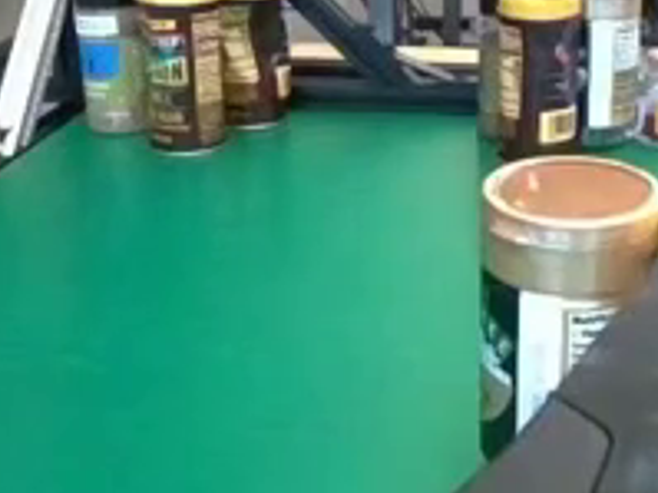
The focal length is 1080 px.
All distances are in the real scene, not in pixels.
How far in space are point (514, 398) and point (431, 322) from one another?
15.6 cm

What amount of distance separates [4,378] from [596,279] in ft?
0.887

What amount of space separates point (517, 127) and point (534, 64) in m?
0.045

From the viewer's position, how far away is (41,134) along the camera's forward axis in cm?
78.9

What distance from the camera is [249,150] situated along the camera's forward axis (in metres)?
0.742

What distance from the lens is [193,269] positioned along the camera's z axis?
1.895ft

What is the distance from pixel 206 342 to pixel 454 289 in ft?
0.396

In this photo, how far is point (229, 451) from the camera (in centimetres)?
43.0

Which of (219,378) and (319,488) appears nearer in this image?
(319,488)

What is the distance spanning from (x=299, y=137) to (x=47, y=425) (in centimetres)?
35.4

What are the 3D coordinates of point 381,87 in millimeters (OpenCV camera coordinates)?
(42, -120, 818)

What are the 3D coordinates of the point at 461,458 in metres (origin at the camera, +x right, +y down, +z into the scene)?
(0.051, 0.079, 0.411)

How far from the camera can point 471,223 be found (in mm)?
615

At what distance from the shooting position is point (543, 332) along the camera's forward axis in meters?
0.338

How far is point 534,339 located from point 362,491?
9.8 centimetres

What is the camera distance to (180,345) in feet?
1.663

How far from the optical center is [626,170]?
1.164 ft

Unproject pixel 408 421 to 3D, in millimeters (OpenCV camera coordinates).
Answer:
(33, 69, 437)

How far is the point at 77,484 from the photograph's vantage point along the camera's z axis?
0.419 m
